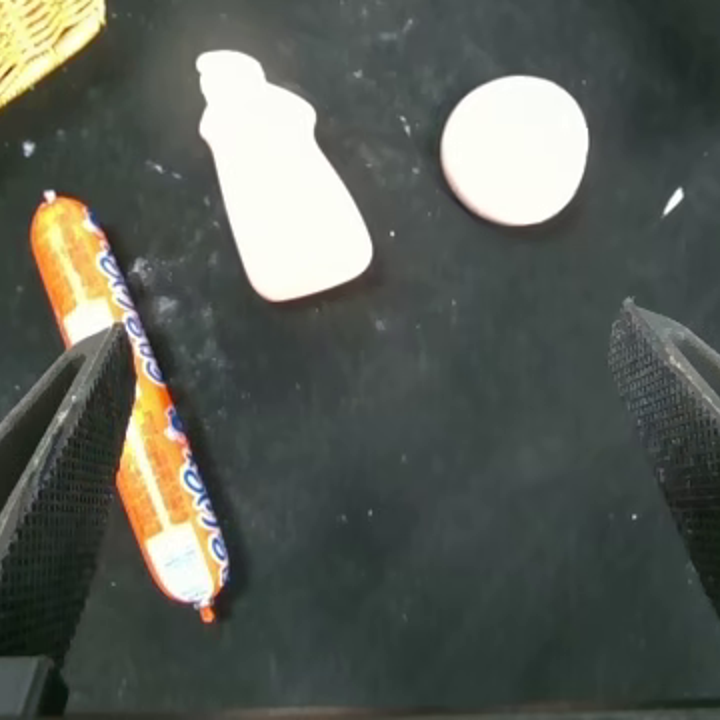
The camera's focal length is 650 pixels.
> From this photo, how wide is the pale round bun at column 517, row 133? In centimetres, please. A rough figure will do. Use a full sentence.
The breadth of the pale round bun at column 517, row 133 is about 7 cm.
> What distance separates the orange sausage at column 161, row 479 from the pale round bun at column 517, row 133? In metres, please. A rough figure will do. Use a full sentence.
The direct distance between the orange sausage at column 161, row 479 and the pale round bun at column 517, row 133 works out to 0.22 m.
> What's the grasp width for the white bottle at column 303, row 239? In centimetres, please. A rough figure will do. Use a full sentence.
The width of the white bottle at column 303, row 239 is 5 cm.
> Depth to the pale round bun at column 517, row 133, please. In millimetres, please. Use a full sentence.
The estimated depth of the pale round bun at column 517, row 133 from the camera is 293 mm.
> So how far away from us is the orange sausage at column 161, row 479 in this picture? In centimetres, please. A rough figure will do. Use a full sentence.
From where the picture was taken, the orange sausage at column 161, row 479 is about 23 cm away.
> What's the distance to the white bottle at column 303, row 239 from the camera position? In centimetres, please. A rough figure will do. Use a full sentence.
The white bottle at column 303, row 239 has a depth from the camera of 27 cm.
